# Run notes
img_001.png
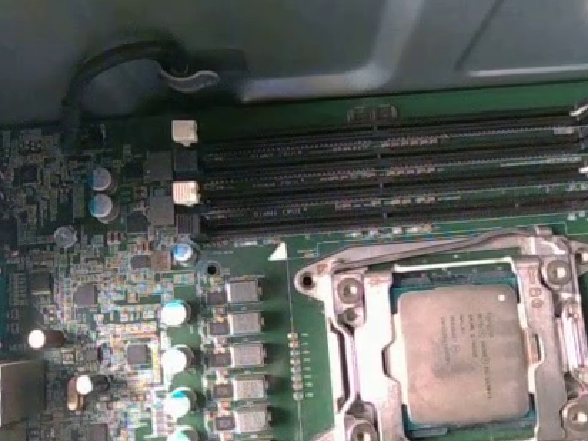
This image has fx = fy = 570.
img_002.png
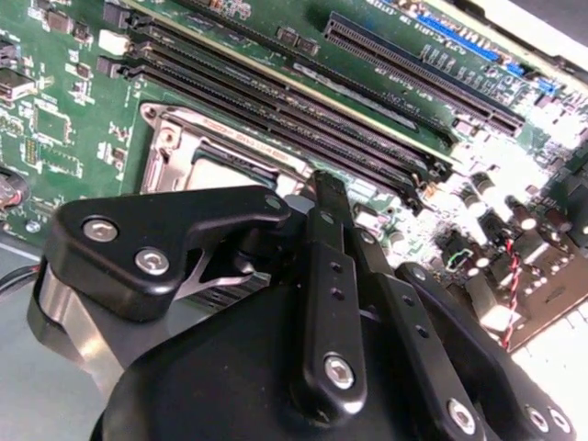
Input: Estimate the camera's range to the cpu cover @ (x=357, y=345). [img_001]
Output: Depth: 18.1 centimeters.
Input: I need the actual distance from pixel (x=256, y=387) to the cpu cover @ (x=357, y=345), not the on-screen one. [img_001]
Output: 3.5 centimeters or so.
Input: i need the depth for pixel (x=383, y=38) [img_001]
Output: It's about 17.0 centimeters away.
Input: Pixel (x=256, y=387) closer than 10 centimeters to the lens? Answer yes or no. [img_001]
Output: No.
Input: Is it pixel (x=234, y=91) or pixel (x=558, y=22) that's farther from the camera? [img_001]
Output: Pixel (x=234, y=91).
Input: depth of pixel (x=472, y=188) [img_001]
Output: The camera is 19.4 centimeters from pixel (x=472, y=188).
